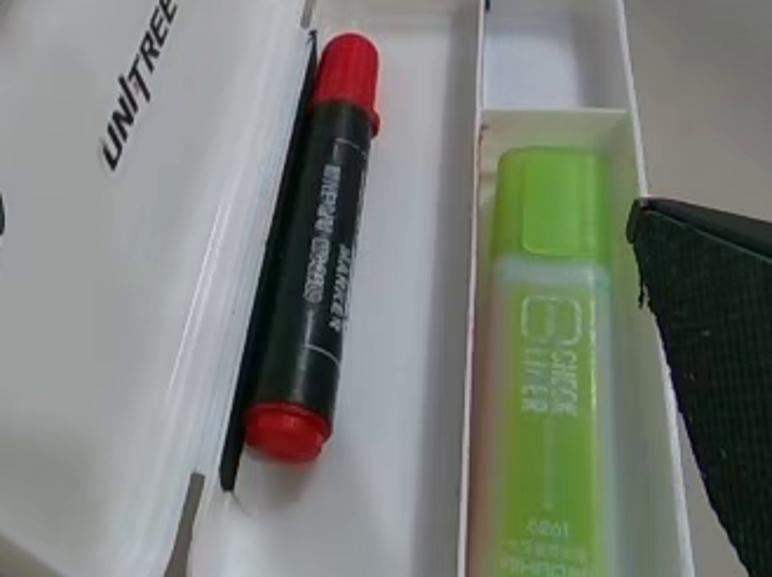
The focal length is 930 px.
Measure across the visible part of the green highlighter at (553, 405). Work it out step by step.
Physical span ~ 2.4 cm
Edge pixels: (477, 403), (608, 407)
Span in the image = sqrt((608 - 477)**2 + (407 - 403)**2) = 131 px
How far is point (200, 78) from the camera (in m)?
0.217
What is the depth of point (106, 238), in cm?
17.4
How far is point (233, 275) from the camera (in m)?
0.199
